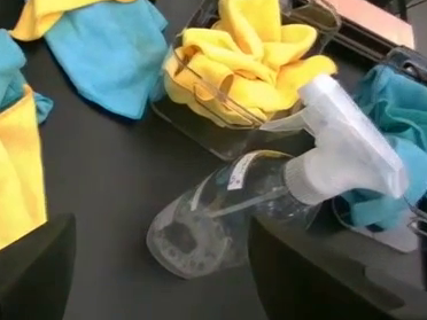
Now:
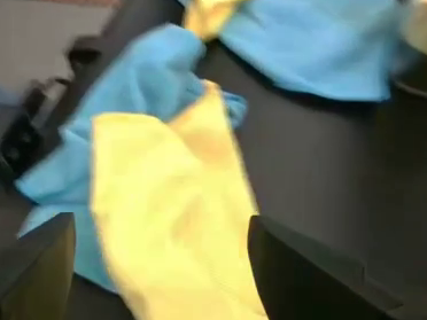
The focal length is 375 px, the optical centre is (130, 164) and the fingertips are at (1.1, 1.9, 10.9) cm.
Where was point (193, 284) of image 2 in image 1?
out of view
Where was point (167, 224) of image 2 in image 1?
out of view
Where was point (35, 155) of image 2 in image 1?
out of view
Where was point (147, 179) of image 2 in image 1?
out of view
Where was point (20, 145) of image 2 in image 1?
out of view
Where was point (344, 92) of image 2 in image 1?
[120, 107]
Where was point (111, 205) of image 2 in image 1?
out of view
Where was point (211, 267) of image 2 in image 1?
[3, 232]
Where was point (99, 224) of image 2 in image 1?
out of view
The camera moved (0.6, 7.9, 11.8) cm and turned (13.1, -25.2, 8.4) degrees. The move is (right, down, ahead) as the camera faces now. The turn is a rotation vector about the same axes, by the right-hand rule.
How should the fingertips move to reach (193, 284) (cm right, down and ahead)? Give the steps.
In image 1: out of view, so can't triangulate
Estimated depth ≈ 17.0 cm
Right of the camera = (x - centre x) · depth / focal length = (193 - 130) · 17.0 / 375 = 2.9 cm
Down from the camera = (y - centre y) · depth / focal length = (284 - 164) · 17.0 / 375 = 5.4 cm
Offset = (right, down, depth) - fingertips = (2.9, 5.4, 17.0) - (1.1, 1.9, 10.9) = (1.8, 3.5, 6.1) cm
Between the fingers? no
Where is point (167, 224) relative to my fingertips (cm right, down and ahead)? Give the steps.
In image 1: out of view, so can't triangulate
Estimated depth ≈ 19.7 cm
Right of the camera = (x - centre x) · depth / focal length = (167 - 130) · 19.7 / 375 = 1.9 cm
Down from the camera = (y - centre y) · depth / focal length = (224 - 164) · 19.7 / 375 = 3.2 cm
Offset = (right, down, depth) - fingertips = (1.9, 3.2, 19.7) - (1.1, 1.9, 10.9) = (0.8, 1.3, 8.8) cm
Between the fingers? no
